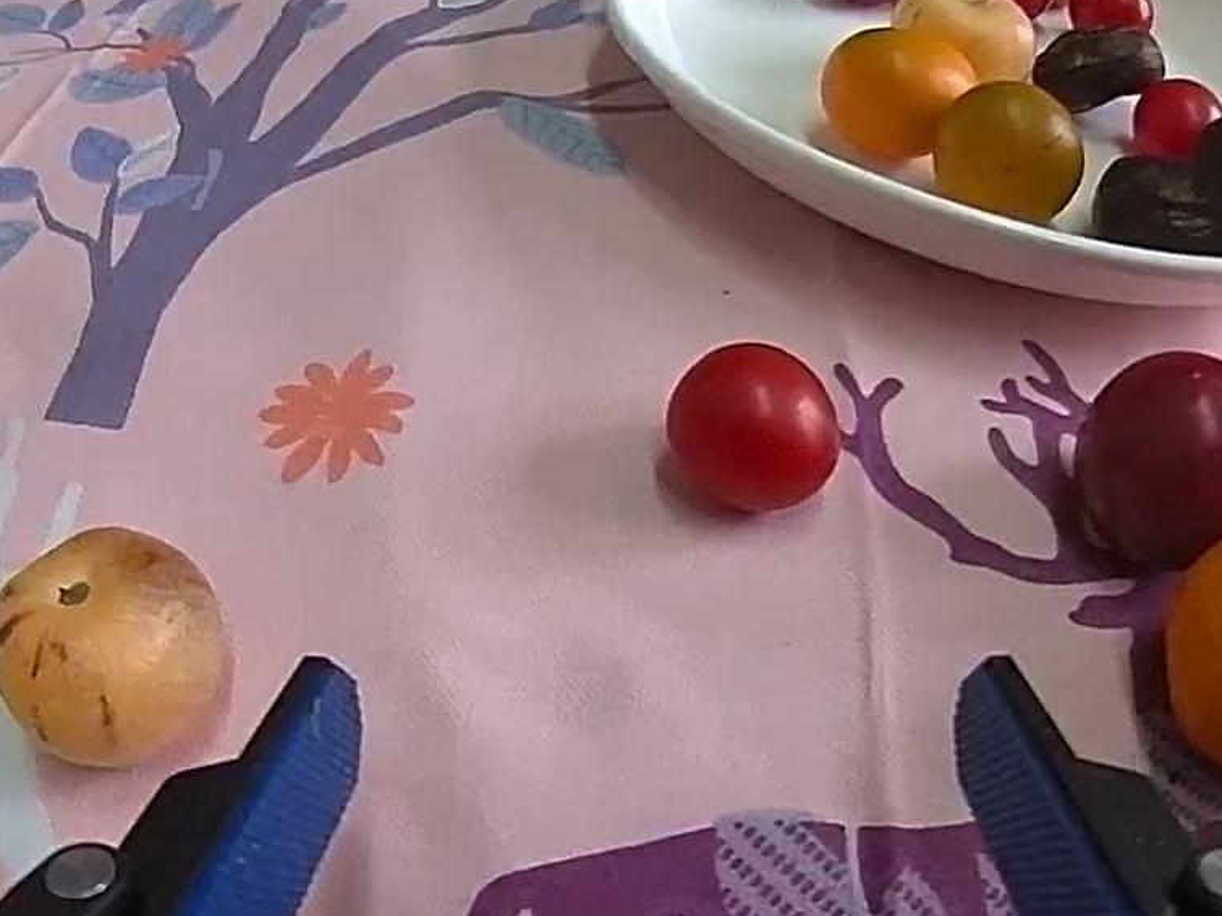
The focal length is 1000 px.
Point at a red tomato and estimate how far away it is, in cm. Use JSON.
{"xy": [755, 432], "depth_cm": 17.0}
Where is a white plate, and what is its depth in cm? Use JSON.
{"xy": [719, 8], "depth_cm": 30.6}
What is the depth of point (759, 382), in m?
0.172
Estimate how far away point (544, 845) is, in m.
0.144
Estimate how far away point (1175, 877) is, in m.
0.072
